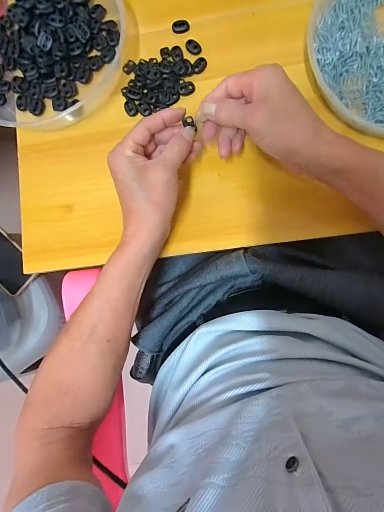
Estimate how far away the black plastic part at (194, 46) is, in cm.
37.9
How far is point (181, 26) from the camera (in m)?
0.381
